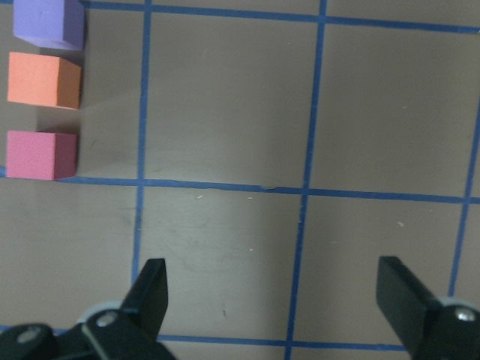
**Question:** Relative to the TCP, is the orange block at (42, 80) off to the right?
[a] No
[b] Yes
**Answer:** [a]

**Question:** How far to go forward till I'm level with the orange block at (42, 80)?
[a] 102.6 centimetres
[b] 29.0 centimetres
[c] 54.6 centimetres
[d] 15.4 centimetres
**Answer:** [b]

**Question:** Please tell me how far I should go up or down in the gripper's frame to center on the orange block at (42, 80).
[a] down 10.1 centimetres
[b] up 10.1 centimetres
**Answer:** [b]

